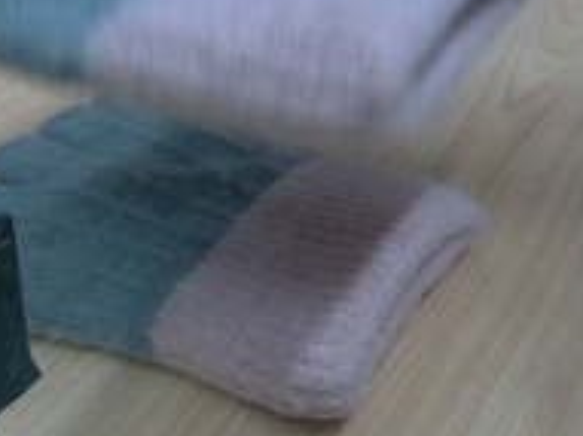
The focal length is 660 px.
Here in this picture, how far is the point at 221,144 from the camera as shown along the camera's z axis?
0.719ft

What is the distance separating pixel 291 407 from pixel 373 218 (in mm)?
53

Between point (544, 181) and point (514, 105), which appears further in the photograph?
point (514, 105)

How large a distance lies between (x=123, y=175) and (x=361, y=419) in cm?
11.0

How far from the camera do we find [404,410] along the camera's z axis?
148mm

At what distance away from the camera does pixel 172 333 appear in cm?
16.0

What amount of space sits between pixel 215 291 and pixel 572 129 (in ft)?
0.460

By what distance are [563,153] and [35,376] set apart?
7.14 inches

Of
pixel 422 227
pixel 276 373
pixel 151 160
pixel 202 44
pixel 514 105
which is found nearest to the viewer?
pixel 202 44

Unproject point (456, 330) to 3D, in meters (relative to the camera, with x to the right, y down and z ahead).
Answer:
(0.041, 0.028, 0.164)

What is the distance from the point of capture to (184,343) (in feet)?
0.518

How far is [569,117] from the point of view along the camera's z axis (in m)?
0.233

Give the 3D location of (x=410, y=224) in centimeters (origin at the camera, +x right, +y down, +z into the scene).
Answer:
(3.0, 0.2, 16.8)

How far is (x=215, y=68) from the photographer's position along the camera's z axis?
0.106 metres

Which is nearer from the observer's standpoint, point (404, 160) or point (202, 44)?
point (202, 44)

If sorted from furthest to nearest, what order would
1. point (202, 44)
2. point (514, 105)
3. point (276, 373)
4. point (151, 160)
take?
1. point (514, 105)
2. point (151, 160)
3. point (276, 373)
4. point (202, 44)

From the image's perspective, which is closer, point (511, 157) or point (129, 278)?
point (129, 278)

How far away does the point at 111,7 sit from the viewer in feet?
0.369

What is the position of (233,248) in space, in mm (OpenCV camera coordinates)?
(-15, 8, 173)

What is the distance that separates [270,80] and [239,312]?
70 millimetres

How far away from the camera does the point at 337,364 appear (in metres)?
0.143

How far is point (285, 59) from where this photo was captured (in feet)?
0.341
